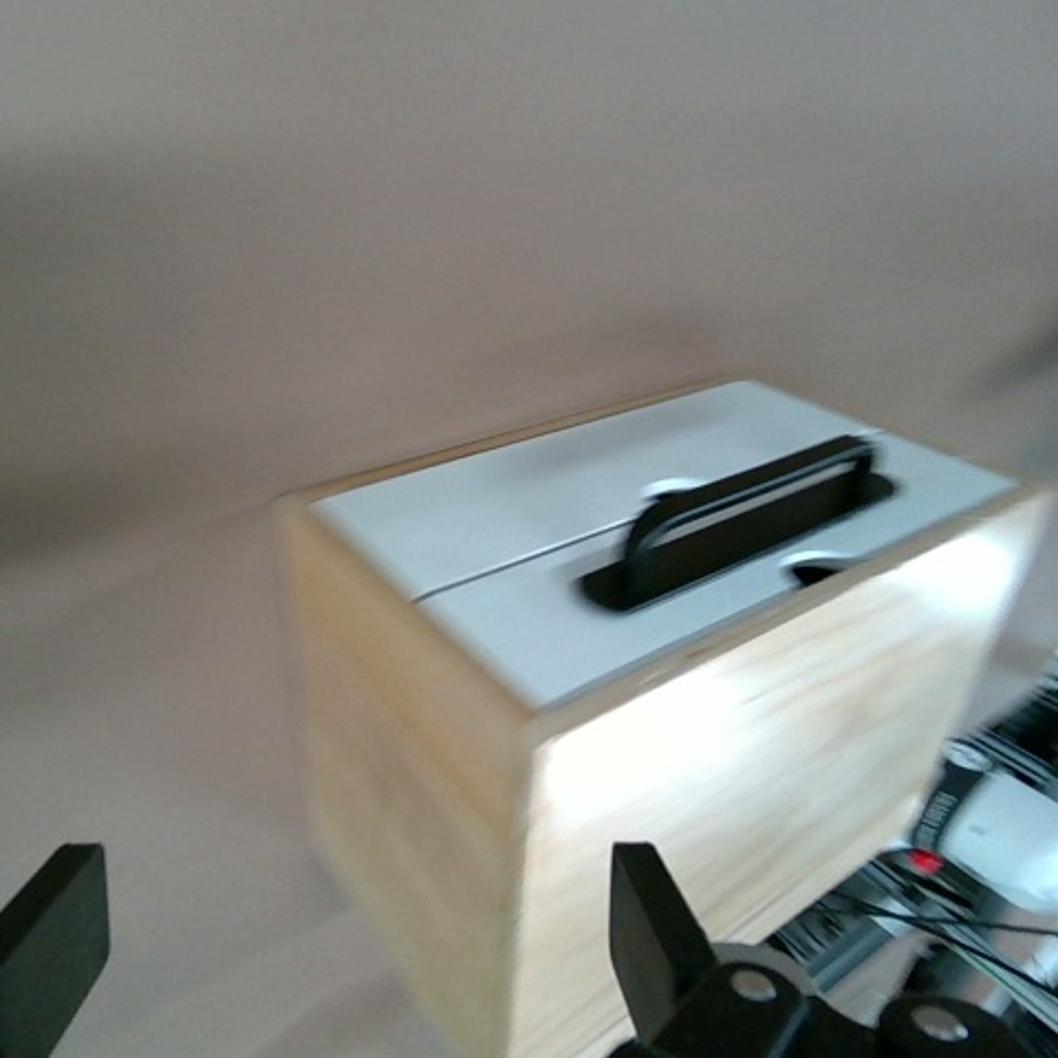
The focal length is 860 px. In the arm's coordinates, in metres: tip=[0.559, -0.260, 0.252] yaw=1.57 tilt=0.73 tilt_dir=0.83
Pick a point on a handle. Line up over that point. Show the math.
Handle: pixel (737, 519)
Spot straight below the gripper: (40, 416)
Gap right in the picture ≈ 0.242 m
Gap up in the picture ≈ -0.051 m
Picture right, in the arm's axes = (cos(yaw), sin(yaw)) = (cos(1.57), sin(1.57)) = (0.001, 1.000)
Picture up, in the arm's axes = (-sin(yaw), cos(yaw)) = (-1.000, 0.001)
Move = gap right * picture right + gap up * picture up = 0.242 * (0.001, 1.000) + (-0.051) * (-1.000, 0.001) = (0.051, 0.242) m
Target = tip + move = (0.559, -0.260) + (0.051, 0.242) = (0.610, -0.018) m
Distance to move = sqrt(0.051^2 + 0.242^2) = 0.247 m
Lined up before the move (within 0.02 m)? 0.247 >= 0.02, so no
